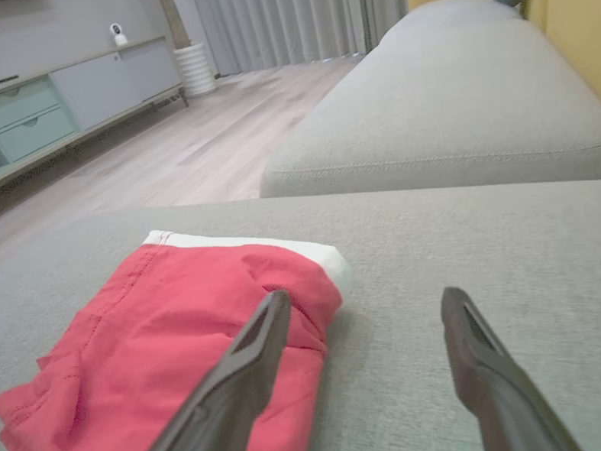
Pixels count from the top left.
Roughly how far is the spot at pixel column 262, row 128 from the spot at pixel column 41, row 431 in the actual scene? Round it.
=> 207 cm.
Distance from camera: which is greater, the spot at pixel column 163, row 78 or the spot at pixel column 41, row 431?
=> The spot at pixel column 163, row 78.
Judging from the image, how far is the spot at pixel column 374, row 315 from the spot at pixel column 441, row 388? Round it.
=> 6 cm.
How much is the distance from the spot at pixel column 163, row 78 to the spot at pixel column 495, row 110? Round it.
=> 284 cm.
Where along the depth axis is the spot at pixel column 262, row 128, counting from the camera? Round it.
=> 214 cm.
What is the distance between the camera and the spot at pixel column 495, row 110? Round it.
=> 53 cm.
